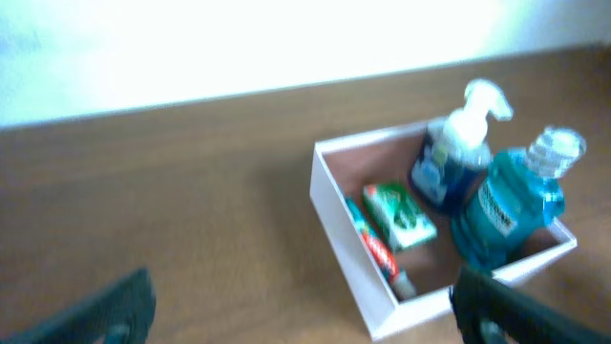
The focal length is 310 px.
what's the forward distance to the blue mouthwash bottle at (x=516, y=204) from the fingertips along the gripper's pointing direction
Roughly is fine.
approx. 0.17 m
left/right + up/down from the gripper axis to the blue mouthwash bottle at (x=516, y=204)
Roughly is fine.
0.20 m to the right / 0.08 m down
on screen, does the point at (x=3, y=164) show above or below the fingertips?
above
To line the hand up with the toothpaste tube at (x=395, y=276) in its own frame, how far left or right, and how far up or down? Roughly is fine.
0.10 m to the right / 0.18 m down
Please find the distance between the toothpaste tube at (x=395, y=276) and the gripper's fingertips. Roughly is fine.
approx. 0.27 m
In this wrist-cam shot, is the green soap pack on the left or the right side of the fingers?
right
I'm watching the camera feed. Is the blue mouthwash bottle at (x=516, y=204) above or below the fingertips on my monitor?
above
